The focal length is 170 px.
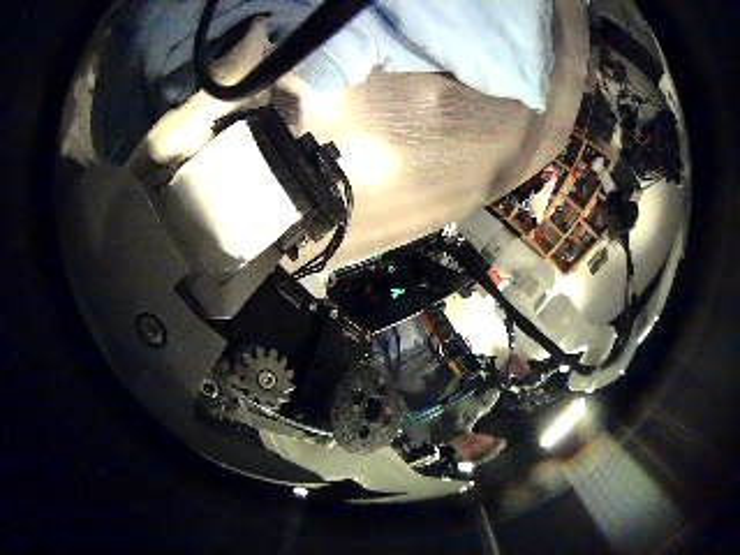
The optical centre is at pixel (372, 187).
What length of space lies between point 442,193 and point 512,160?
0.569 ft

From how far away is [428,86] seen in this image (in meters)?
0.123

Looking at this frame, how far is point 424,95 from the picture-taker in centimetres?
12.7

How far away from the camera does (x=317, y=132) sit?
11.2 cm

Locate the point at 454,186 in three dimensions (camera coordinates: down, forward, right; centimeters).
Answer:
(-0.1, 21.7, 10.7)

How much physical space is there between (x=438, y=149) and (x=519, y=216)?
2.808m

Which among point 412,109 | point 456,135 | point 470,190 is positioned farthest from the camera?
point 470,190

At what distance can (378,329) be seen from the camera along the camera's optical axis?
0.325 meters

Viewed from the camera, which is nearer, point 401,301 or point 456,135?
point 456,135

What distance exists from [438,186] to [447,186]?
0.018 m

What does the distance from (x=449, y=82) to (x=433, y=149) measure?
6.4 centimetres

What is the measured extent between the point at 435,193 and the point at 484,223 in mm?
282

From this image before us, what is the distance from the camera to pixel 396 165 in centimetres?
15.7

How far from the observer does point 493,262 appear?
0.347 meters

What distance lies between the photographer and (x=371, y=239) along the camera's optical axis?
20.8 centimetres

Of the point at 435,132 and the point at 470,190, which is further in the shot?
the point at 470,190

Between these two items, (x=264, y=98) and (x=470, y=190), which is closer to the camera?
(x=264, y=98)

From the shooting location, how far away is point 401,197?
186 mm

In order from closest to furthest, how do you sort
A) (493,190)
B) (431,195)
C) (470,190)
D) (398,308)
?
(431,195), (470,190), (493,190), (398,308)

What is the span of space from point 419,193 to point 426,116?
8.7 centimetres

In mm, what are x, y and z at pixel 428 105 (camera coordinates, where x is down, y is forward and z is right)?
(-68, 133, 47)

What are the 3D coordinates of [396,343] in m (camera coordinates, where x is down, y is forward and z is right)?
(0.661, 0.575, 0.100)

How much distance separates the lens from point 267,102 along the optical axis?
3.46 inches
